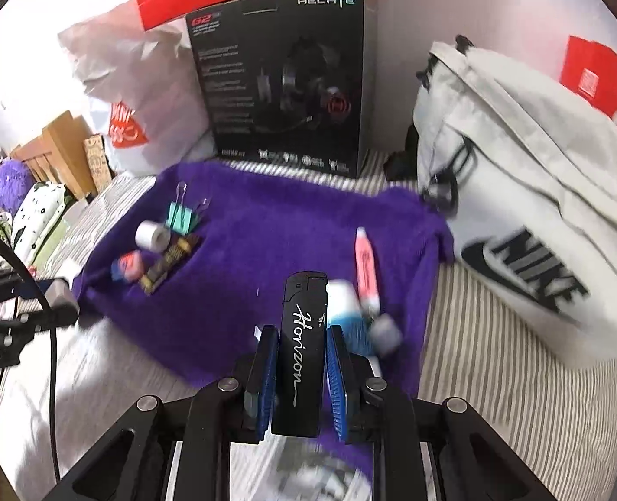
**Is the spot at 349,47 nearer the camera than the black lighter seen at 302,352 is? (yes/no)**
No

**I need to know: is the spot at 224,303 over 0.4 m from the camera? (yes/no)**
No

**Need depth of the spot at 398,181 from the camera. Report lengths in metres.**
0.324 m

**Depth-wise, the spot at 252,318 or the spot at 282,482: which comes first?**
The spot at 282,482

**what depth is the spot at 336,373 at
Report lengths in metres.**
0.089 m

